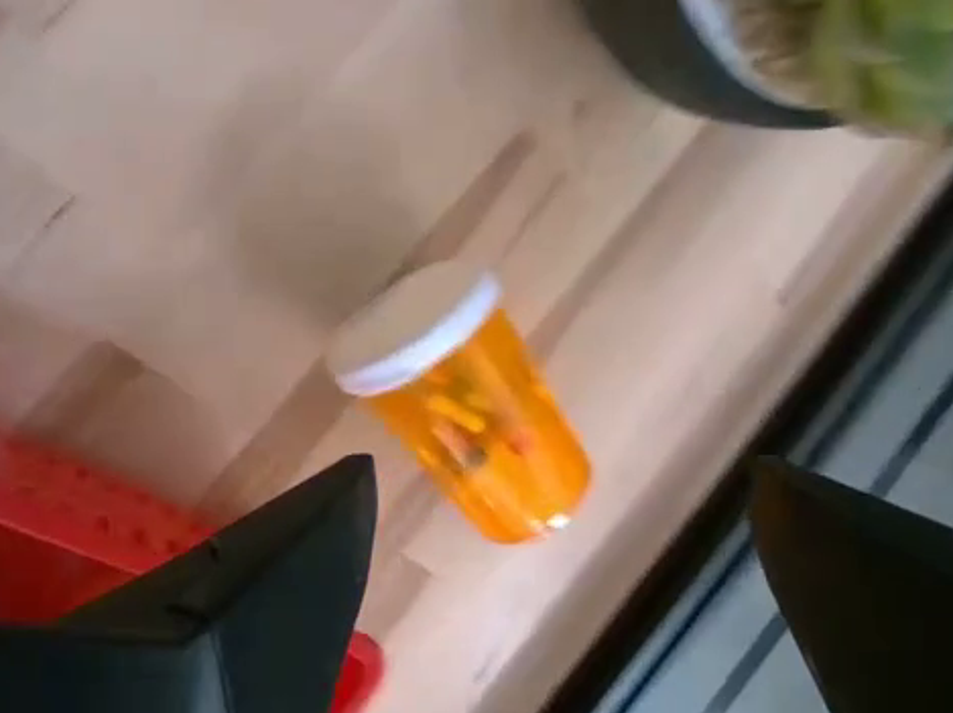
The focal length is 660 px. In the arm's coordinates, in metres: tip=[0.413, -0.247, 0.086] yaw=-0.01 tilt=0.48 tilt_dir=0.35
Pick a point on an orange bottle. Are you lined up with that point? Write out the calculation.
Orange bottle: at (427, 356)
Going straight down, the gripper lands at: (466, 407)
Error right in the picture ≈ -0.009 m
Error up in the picture ≈ 0.014 m
Picture right, in the arm's axes = (cos(yaw), sin(yaw)) = (cos(-0.01), sin(-0.01)) = (1.000, -0.010)
Picture up, in the arm's axes = (-sin(yaw), cos(yaw)) = (0.010, 1.000)
Move = error right · picture right + error up · picture up = -0.009 · (1.000, -0.010) + 0.014 · (0.010, 1.000) = (-0.009, 0.014) m
Target = tip + move = (0.413, -0.247) + (-0.009, 0.014) = (0.404, -0.233) m
Distance to move = √((-0.009)² + 0.014²) = 0.017 m
Lined up (within 0.02 m)? 0.017 < 0.02, so yes
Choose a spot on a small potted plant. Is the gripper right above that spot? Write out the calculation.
Small potted plant: at (870, 63)
Going straight down, the gripper lands at: (466, 407)
Error right in the picture ≈ 0.067 m
Error up in the picture ≈ 0.073 m
Picture right, in the arm's axes = (cos(yaw), sin(yaw)) = (cos(-0.01), sin(-0.01)) = (1.000, -0.010)
Picture up, in the arm's axes = (-sin(yaw), cos(yaw)) = (0.010, 1.000)
Move = error right · picture right + error up · picture up = 0.067 · (1.000, -0.010) + 0.073 · (0.010, 1.000) = (0.068, 0.072) m
Target = tip + move = (0.413, -0.247) + (0.068, 0.072) = (0.481, -0.175) m
Distance to move = √(0.068² + 0.072²) = 0.099 m
Lined up (within 0.02 m)? 0.099 ≥ 0.02, so no
